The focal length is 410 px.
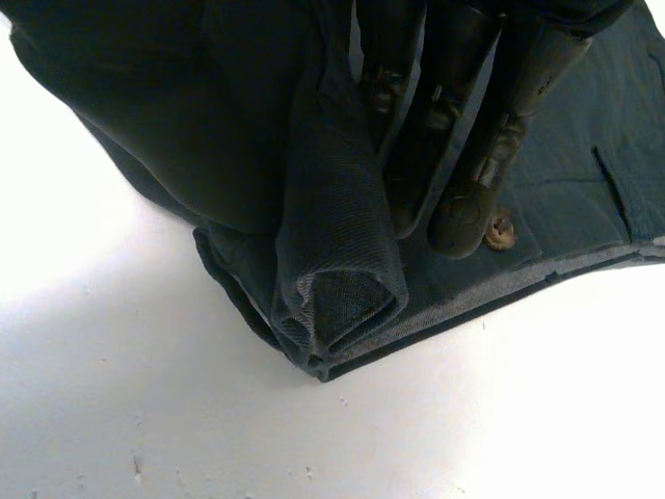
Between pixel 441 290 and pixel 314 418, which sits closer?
pixel 314 418

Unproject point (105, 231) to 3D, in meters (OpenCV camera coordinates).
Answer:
(-0.065, -0.004, 0.119)

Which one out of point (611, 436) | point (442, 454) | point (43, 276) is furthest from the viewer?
point (611, 436)

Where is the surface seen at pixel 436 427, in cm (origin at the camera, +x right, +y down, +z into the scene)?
(3.6, 6.1, 13.6)

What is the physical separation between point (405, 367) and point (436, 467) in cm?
3.2

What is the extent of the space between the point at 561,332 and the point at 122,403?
0.171m

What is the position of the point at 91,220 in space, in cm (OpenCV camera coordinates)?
(-6.9, -0.7, 11.9)

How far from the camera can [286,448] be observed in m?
0.115

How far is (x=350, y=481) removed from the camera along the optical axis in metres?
0.118

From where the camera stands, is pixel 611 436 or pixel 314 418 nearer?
pixel 314 418

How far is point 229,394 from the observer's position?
4.53 inches

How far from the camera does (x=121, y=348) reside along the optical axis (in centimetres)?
11.0

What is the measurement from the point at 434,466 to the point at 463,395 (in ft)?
0.088

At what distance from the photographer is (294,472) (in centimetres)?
11.4

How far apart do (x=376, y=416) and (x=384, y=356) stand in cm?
2.0

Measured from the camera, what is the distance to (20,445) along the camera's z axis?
9.5 centimetres

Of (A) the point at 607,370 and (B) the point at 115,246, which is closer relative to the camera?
(B) the point at 115,246

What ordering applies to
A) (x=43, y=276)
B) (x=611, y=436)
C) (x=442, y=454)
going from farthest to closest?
1. (x=611, y=436)
2. (x=442, y=454)
3. (x=43, y=276)

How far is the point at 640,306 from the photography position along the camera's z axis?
207mm

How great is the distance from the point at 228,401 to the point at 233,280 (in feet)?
0.114

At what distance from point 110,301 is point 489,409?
131mm

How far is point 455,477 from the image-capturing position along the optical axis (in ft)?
0.431

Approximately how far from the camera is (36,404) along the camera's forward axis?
0.099m
